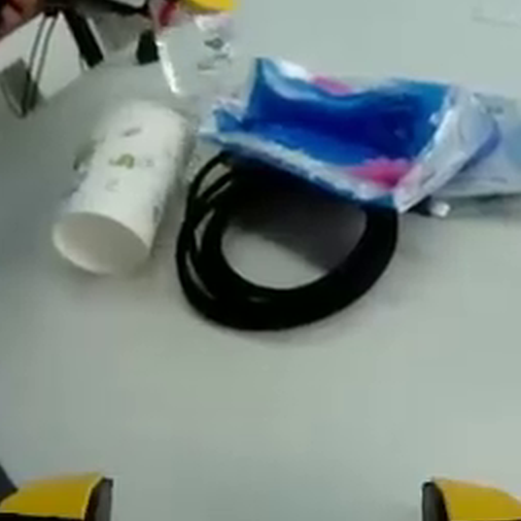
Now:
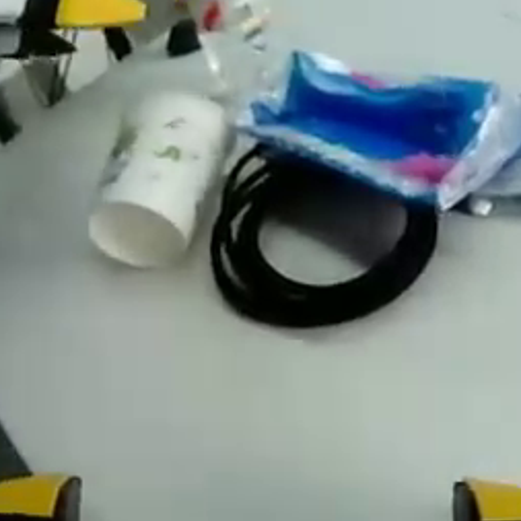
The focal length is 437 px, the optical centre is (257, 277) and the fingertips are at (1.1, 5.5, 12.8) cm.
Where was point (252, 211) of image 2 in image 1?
[215, 217]
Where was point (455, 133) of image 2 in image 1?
[413, 136]
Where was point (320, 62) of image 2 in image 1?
[282, 69]
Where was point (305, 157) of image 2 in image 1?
[267, 163]
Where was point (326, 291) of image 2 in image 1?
[288, 294]
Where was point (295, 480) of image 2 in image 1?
[264, 482]
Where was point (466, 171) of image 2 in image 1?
[423, 174]
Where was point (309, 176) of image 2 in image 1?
[271, 181]
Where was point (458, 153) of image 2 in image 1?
[415, 156]
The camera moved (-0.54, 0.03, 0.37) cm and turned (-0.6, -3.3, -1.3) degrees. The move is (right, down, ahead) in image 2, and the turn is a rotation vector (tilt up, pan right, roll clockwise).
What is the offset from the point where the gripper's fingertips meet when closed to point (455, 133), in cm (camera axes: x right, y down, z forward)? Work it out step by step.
In image 1: (413, 136)
Lens distortion: too large to triangulate
Depth by eye ~ 17.2 cm
Right of the camera ~ 8.8 cm
Down from the camera ~ -6.4 cm
From the fingertips = (right, down, depth) - fingertips = (8.8, -6.4, 17.2) - (1.1, 5.5, 12.8) = (7.7, -11.9, 4.4) cm
Between the fingers? no
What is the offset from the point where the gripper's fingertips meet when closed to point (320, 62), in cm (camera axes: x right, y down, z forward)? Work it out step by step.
In image 1: (282, 69)
Lens distortion: too large to triangulate
Depth by eye ~ 23.3 cm
Right of the camera ~ 3.7 cm
Down from the camera ~ -12.7 cm
From the fingertips = (right, down, depth) - fingertips = (3.7, -12.7, 23.3) - (1.1, 5.5, 12.8) = (2.6, -18.2, 10.5) cm
Between the fingers? no
